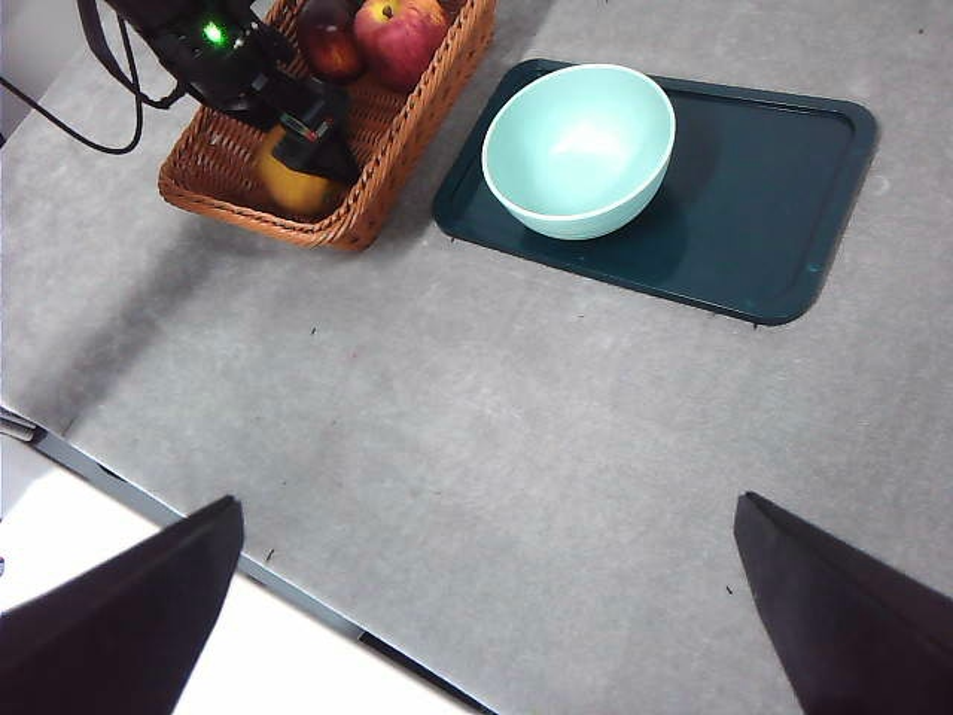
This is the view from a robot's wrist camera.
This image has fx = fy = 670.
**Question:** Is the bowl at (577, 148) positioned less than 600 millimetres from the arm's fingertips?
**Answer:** yep

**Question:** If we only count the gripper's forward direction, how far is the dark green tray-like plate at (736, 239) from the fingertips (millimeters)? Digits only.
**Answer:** 313

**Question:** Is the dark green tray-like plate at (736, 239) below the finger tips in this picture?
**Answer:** nope

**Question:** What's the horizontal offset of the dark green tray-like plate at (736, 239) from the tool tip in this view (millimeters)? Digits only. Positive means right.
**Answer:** +154

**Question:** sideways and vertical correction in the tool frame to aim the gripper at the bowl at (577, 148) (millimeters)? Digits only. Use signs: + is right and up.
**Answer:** (+62, +37)

